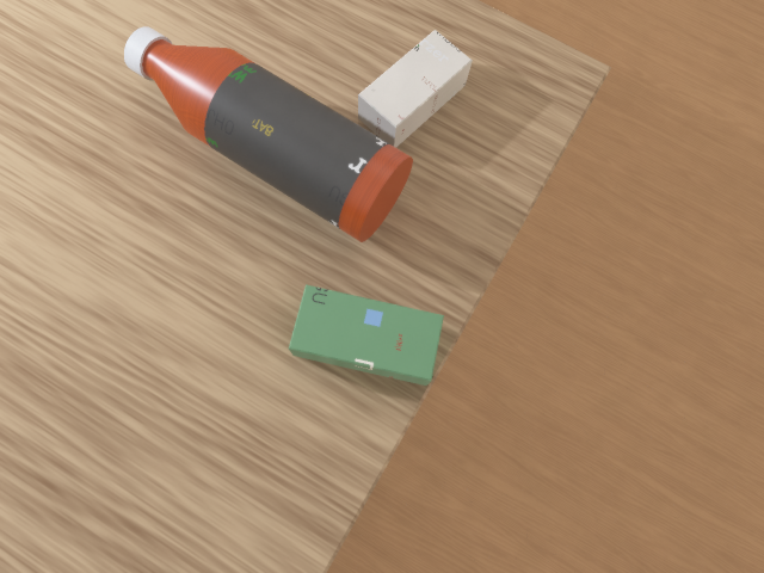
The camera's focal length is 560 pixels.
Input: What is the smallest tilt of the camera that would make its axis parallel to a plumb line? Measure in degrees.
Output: 16°.
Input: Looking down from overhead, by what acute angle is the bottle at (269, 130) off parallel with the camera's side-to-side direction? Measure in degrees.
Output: 33°.
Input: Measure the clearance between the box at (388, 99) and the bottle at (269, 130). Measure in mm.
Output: 17 millimeters.
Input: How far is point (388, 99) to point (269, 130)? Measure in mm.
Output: 87 millimeters.
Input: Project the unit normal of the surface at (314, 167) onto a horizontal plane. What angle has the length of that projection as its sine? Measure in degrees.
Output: 33°.
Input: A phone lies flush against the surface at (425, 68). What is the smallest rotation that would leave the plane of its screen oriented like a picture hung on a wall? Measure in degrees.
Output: 90°.
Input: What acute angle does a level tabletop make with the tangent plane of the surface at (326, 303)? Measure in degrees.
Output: 0°.
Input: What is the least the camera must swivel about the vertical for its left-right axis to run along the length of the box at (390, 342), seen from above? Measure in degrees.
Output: 12°.
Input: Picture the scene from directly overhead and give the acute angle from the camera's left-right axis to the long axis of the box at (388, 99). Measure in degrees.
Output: 46°.
